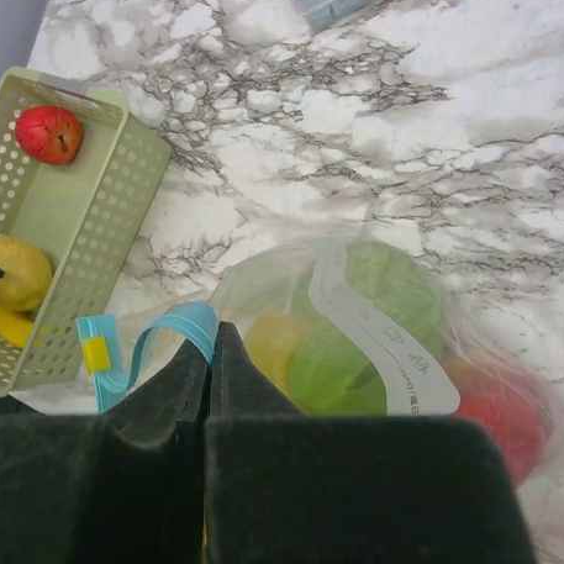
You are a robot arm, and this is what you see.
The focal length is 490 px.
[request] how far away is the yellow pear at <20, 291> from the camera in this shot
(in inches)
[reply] 19.5 inches.
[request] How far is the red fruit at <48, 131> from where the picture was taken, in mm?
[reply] 523 millimetres.
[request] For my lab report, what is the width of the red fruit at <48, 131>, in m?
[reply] 0.072 metres.
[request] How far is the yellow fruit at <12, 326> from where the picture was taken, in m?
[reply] 0.511 metres.
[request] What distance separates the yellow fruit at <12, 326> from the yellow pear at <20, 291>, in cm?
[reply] 4.4 centimetres.
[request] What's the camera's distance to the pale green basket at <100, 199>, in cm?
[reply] 44.0 centimetres.
